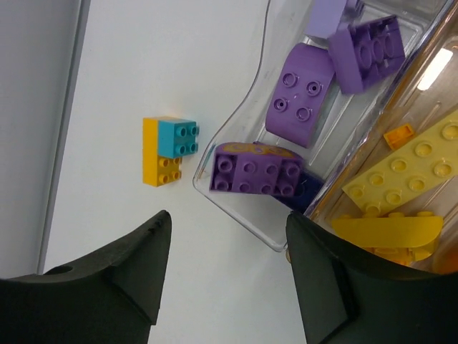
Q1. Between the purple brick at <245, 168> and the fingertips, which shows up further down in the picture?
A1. The fingertips are further down in the picture.

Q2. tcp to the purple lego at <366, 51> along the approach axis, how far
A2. Something like 65 millimeters.

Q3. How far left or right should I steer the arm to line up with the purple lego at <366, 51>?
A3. 74 millimeters to the right to line up with the purple lego at <366, 51>.

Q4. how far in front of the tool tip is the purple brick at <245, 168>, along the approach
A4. The purple brick at <245, 168> is 45 millimeters ahead.

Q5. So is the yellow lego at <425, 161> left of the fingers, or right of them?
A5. Right for the yellow lego at <425, 161>.

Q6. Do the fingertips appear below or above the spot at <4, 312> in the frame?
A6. The fingertips appear above the spot at <4, 312> in the frame.

